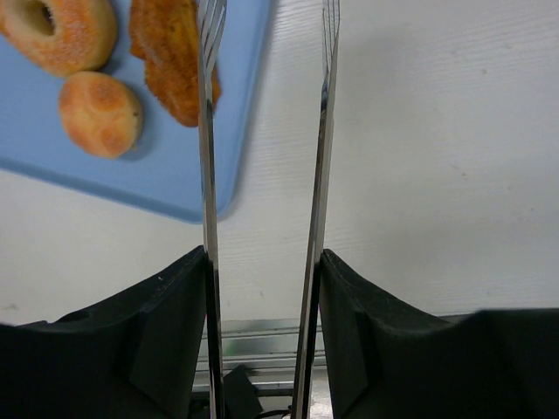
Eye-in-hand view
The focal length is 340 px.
1. Tell me the distance from the camera to pixel x=103, y=324.
Approximately 6.6 cm
2. Do you have the blue tray in sight?
Yes
3. Find the distance between pixel x=124, y=122 and pixel x=146, y=87.
Approximately 3.9 cm
4. Locate any bread and estimate the distance from the camera (cm).
x=170, y=61, 24.1 cm
5. Going by depth from the camera, is the donut the nearer one relative to pixel x=442, y=279?
Yes
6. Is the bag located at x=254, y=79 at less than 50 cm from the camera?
Not in the image
